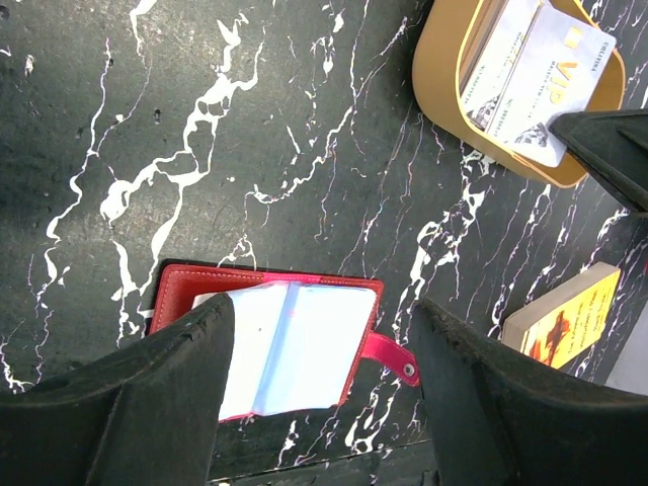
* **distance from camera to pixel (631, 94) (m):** 0.423
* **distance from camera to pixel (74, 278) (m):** 0.209
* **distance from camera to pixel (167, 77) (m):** 0.201
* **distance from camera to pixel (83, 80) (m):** 0.184
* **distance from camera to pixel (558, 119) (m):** 0.274
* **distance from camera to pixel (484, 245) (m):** 0.376
